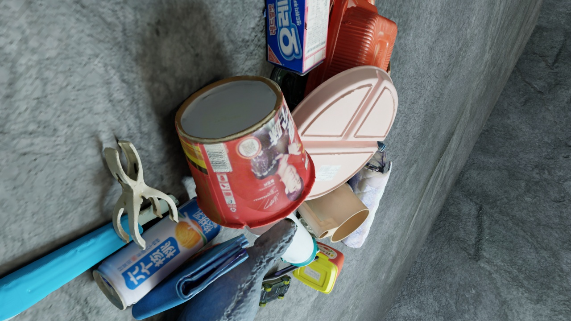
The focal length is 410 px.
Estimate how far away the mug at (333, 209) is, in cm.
69.3
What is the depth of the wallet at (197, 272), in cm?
46.5
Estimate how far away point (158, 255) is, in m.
0.413
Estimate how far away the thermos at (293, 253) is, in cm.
67.6
